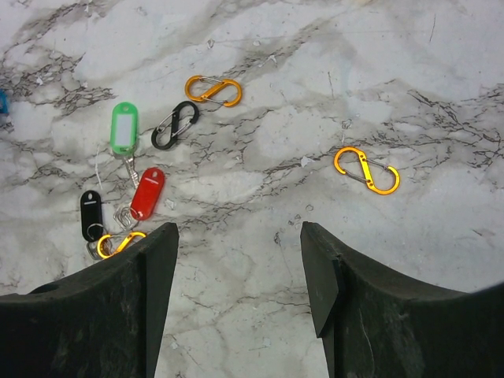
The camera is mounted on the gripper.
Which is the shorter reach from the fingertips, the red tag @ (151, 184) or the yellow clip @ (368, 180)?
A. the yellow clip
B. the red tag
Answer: A.
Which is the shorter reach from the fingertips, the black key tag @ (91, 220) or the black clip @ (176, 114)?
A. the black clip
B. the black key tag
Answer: A.
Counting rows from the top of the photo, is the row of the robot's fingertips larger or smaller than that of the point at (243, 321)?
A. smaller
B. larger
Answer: A.
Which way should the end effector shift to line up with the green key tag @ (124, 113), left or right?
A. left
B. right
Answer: A.
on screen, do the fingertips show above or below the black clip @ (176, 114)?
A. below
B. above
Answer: A.
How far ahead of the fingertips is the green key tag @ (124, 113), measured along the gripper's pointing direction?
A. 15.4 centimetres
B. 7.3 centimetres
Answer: A.
